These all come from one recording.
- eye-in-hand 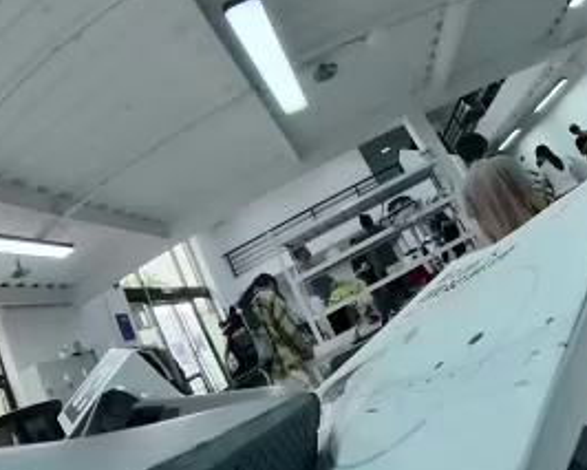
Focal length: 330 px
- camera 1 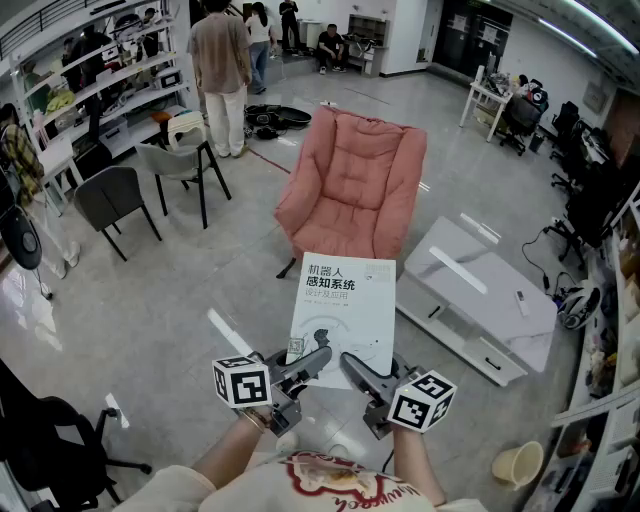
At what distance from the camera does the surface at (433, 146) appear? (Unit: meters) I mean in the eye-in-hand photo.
3.56 m
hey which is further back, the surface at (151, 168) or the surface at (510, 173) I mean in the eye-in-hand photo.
the surface at (151, 168)
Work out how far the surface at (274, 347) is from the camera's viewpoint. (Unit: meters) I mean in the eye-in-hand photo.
2.30 m
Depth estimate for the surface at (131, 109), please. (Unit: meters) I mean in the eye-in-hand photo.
2.54 m
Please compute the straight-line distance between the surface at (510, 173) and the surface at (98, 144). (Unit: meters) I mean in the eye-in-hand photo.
3.20 m
